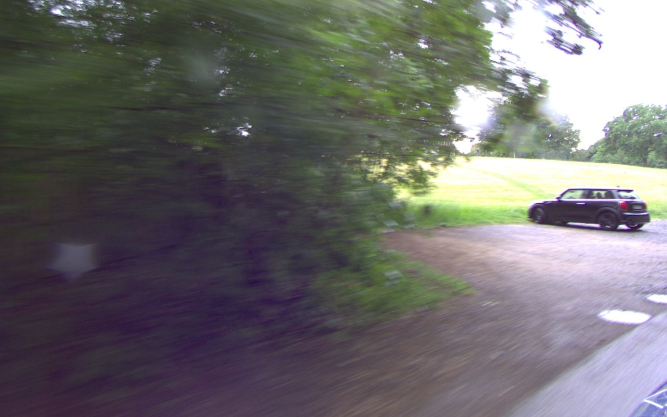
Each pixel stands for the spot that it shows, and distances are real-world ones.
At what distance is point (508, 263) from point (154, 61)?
26.2 feet

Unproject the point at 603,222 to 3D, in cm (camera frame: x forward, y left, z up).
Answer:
(1526, -893, -40)

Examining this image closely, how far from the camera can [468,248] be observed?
1044cm

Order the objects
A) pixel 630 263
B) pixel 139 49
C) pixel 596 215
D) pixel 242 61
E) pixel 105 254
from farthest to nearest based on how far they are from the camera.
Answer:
pixel 596 215 > pixel 630 263 > pixel 105 254 > pixel 139 49 > pixel 242 61

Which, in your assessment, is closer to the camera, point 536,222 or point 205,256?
point 205,256

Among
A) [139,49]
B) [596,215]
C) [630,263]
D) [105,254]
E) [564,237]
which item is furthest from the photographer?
[596,215]

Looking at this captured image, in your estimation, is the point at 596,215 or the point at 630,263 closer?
the point at 630,263

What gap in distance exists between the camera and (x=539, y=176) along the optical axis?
42029mm

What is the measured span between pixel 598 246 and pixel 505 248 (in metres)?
2.64

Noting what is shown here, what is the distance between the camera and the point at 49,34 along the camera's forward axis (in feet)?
8.83

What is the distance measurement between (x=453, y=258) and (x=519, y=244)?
9.69 feet

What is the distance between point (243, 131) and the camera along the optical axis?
20.3ft

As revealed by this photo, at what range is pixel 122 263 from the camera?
827cm

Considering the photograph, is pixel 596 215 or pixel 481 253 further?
pixel 596 215

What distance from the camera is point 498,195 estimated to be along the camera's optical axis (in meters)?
27.0

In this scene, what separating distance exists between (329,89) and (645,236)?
1191cm

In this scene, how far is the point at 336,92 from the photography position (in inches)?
248

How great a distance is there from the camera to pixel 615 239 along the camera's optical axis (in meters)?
12.6

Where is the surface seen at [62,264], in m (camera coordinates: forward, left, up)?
(6.82, 4.34, -0.86)

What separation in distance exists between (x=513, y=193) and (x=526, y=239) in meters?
17.9

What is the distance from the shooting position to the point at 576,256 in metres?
9.93

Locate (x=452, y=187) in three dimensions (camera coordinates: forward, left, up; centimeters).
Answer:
(3198, -842, 152)

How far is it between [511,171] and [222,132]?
44408 mm
